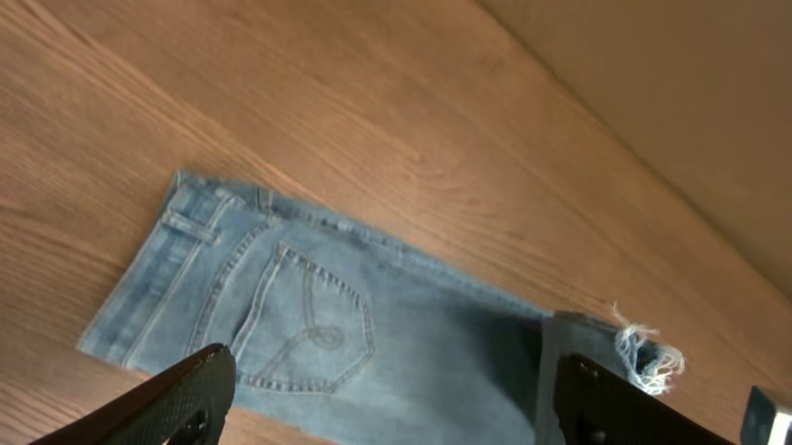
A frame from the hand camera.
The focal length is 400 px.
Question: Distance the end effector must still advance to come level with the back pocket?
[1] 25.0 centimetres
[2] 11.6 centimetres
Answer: 1

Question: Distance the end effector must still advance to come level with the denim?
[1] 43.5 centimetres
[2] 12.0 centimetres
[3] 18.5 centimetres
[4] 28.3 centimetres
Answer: 4

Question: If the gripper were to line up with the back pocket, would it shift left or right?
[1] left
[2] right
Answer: 1

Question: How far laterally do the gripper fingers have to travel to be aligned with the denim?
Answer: Left 0.6 centimetres

